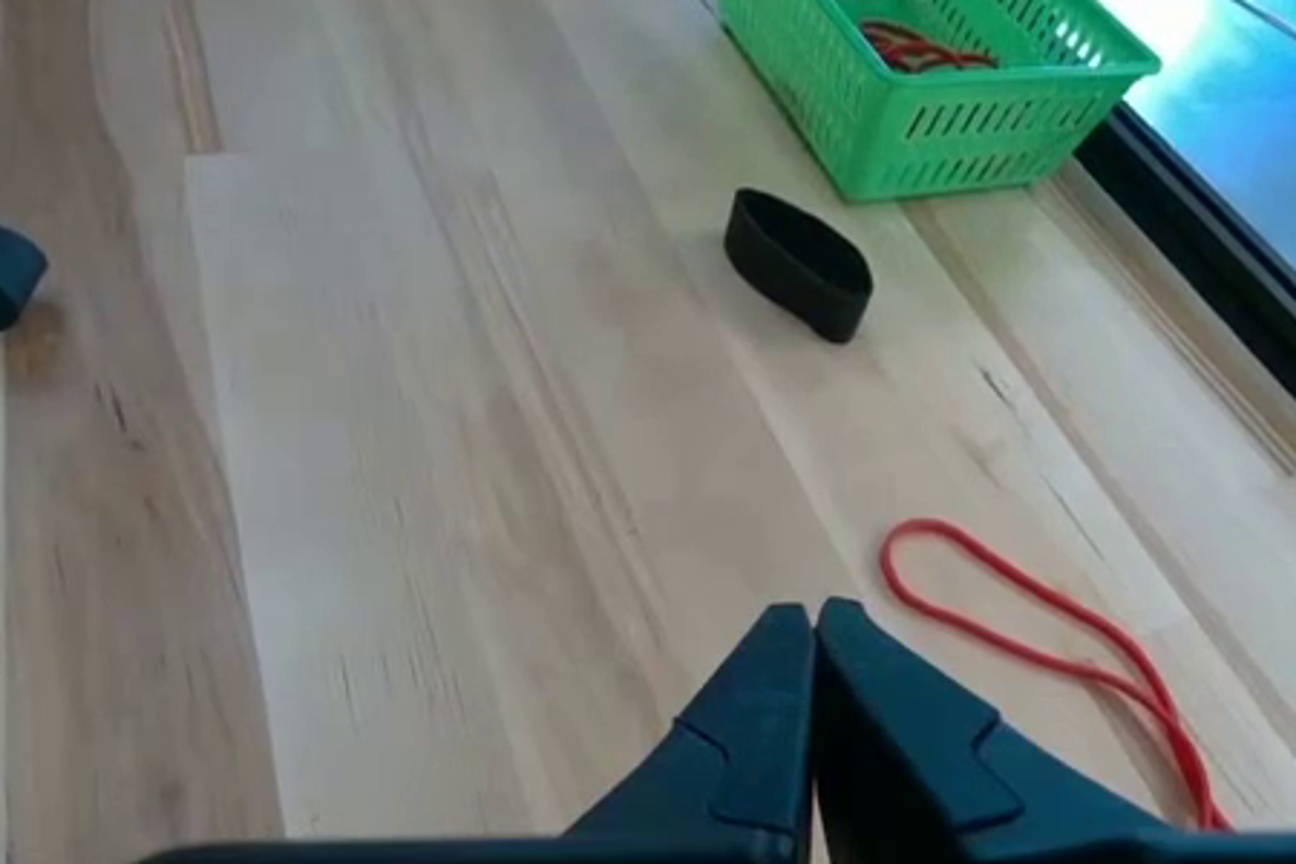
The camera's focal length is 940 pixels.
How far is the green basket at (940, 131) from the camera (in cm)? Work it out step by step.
Real span ≈ 12.6 cm
Edge pixels: (767, 82), (1133, 82)
Apparent span = 1133 - 767 = 366 px
Distance = focal length * real span / apparent span = 940 * 12.6 / 366 = 32.4 cm
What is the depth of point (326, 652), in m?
0.196
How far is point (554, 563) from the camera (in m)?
0.220
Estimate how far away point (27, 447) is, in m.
0.210
